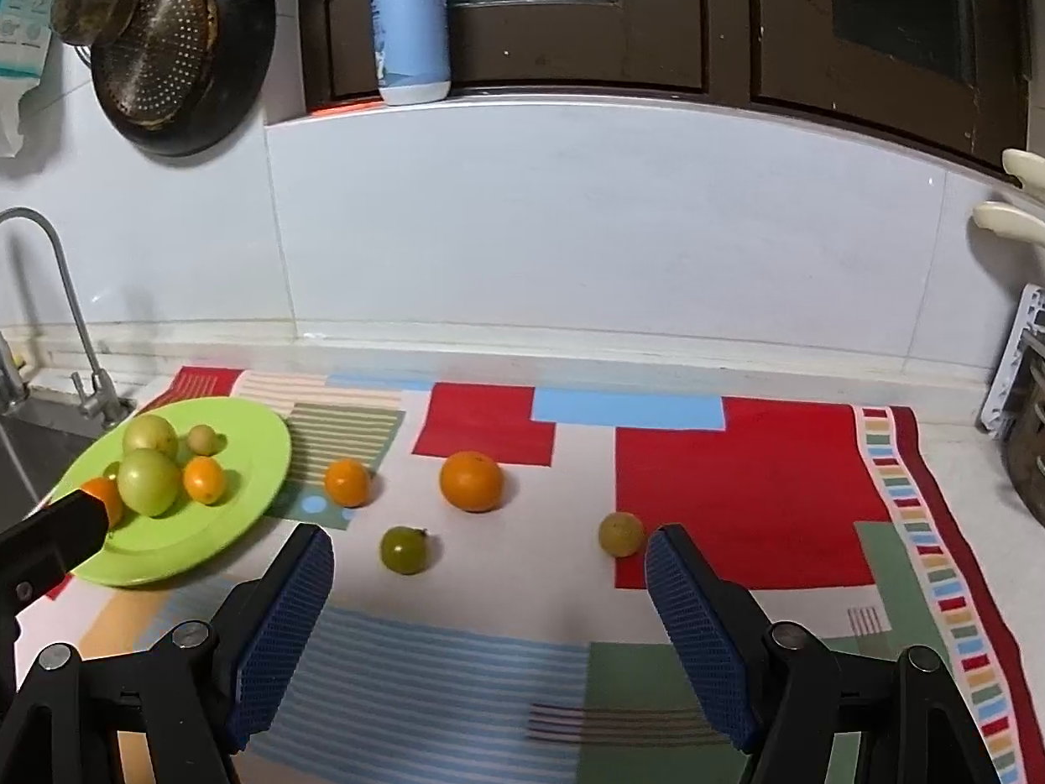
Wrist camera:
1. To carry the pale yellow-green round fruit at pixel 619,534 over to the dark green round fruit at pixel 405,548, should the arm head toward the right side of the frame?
no
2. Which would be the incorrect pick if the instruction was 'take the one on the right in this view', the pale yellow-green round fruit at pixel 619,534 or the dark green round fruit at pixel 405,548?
the dark green round fruit
